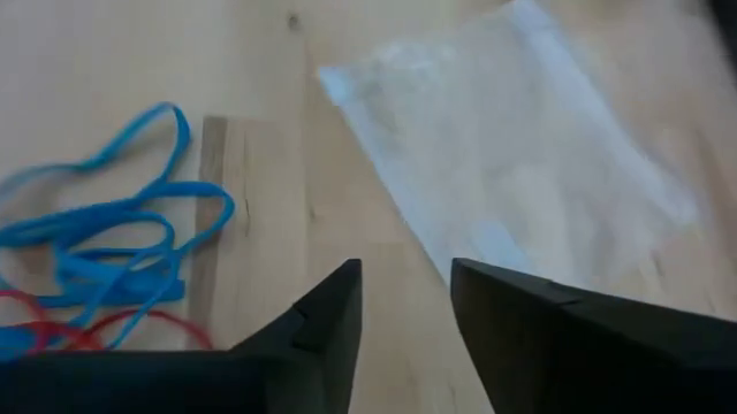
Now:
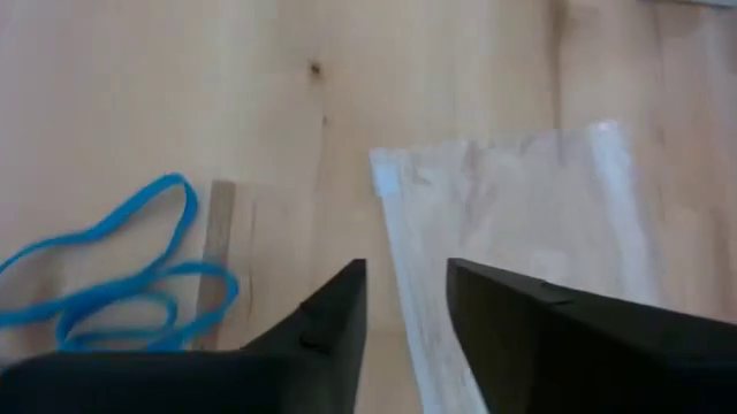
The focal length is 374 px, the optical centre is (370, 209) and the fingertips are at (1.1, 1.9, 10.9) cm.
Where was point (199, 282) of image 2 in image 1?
[195, 205]
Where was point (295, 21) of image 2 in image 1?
out of view
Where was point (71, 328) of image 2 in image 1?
[70, 246]
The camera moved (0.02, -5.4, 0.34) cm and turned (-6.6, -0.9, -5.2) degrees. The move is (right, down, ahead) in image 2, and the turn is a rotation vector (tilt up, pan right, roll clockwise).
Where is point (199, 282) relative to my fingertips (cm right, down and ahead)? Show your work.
In image 1: (195, 205)
Lens distortion: small
Corrected for the turn = (195, 205) rotated by (6.6, 0.9, 5.2) degrees = (203, 146)
Shift in y = 146 - 282 = -136 px
Pixels from centre = 146 - 209 = -63 px
Depth = (focal length · move down - pixels from centre · move ahead) / shift = (374 · (-5.4) - (-63) · 0.34) / (-136) = (-2019.6 - (-21.42)) / (-136) = -1998.18 / (-136) = 14.7 cm
Right of the camera = (x - centre x) · depth / focal length = (199 - 370) · 14.7 / 374 = -6.7 cm
Down from the camera = (y - centre y) · depth / focal length = (282 - 209) · 14.7 / 374 = 2.9 cm
From the fingertips = (right, down, depth) - fingertips = (-6.7, 2.9, 14.7) - (1.1, 1.9, 10.9) = (-7.8, 1.0, 3.8) cm
Would closing now pinch that exact spot? no
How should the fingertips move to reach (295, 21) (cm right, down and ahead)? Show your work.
In image 1: out of view, so can't triangulate
Estimated depth ≈ 17.6 cm
Right of the camera = (x - centre x) · depth / focal length = (295 - 370) · 17.6 / 374 = -3.5 cm
Down from the camera = (y - centre y) · depth / focal length = (21 - 209) · 17.6 / 374 = -8.8 cm
From the fingertips = (right, down, depth) - fingertips = (-3.5, -8.8, 17.6) - (1.1, 1.9, 10.9) = (-4.6, -10.7, 6.7) cm
Would closing now pinch that exact spot? no
